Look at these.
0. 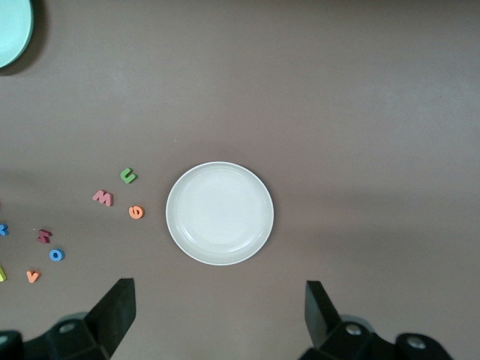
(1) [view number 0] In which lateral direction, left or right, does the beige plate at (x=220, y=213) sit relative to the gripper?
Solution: left
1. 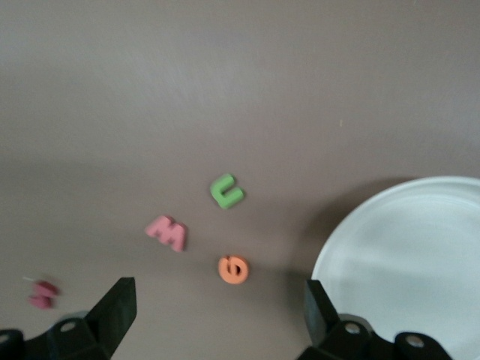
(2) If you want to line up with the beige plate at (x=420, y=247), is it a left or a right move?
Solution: right
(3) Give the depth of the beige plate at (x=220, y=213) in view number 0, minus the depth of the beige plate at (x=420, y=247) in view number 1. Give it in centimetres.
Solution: 31.2
